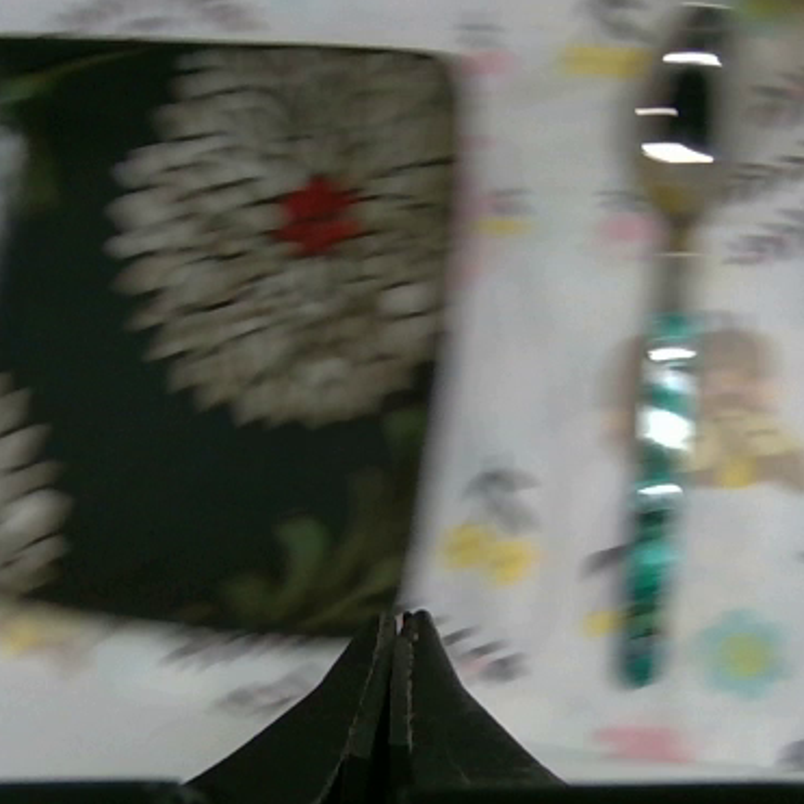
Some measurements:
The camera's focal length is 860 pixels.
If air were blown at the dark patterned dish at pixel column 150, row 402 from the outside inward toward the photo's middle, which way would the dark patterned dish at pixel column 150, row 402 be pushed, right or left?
right
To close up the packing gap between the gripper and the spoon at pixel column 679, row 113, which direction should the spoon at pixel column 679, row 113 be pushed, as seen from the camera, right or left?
left
